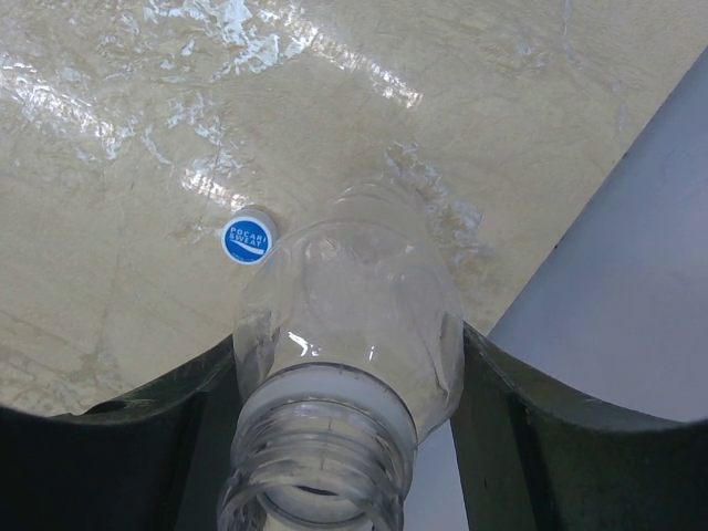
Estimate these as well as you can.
In distance from the camera, the blue-topped cap at (249, 235) compared with the bottle is farther.
Along the image's vertical axis, the bottle is displaced from the blue-topped cap at (249, 235) in this direction: down.
For the blue-topped cap at (249, 235) to line up with the gripper, a person would need to move it in this view to the right.
